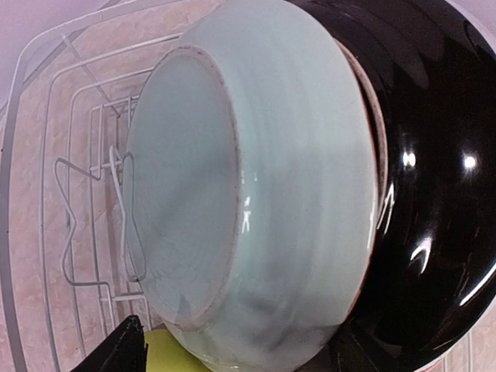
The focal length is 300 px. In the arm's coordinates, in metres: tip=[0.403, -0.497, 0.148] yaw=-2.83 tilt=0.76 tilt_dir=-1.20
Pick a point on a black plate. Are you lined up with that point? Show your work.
Black plate: pixel (430, 65)
Spot straight below the gripper: (235, 327)
Error right in the image ≈ 0.068 m
Error up in the image ≈ 0.078 m
Image right, in the arm's axes = (cos(yaw), sin(yaw)) = (cos(-2.83), sin(-2.83)) = (-0.952, -0.307)
Image up, in the arm's axes = (-sin(yaw), cos(yaw)) = (0.307, -0.952)
Move = error right * image right + error up * image up = 0.068 * (-0.952, -0.307) + 0.078 * (0.307, -0.952) = (-0.041, -0.095) m
Goal = tip + move = (0.403, -0.497) + (-0.041, -0.095) = (0.362, -0.592) m
Length of the move = sqrt((-0.041)^2 + (-0.095)^2) = 0.103 m
Lined up (within 0.02 m)? 0.103 >= 0.02, so no
